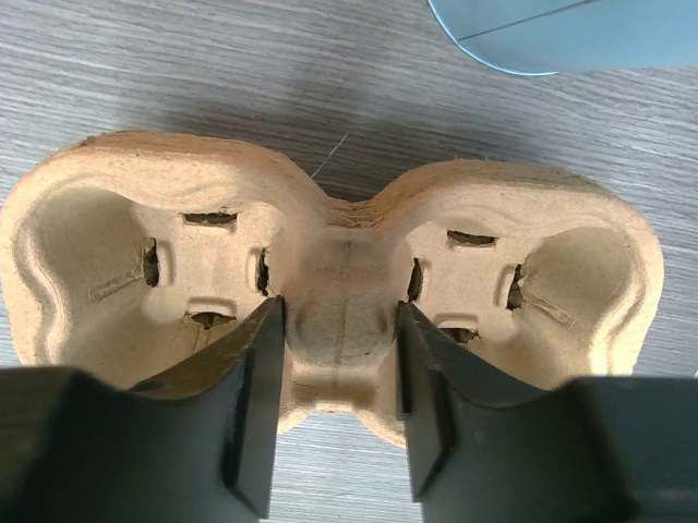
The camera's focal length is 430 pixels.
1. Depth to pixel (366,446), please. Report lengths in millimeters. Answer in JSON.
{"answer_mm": 254}
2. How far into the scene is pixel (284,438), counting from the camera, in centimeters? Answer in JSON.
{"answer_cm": 24.8}
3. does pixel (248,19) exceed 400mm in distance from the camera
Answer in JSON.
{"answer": false}
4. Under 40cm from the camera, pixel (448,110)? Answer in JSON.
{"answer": true}
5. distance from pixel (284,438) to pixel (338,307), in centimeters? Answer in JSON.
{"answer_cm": 14.3}
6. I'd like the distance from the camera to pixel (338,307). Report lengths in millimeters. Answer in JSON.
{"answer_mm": 140}
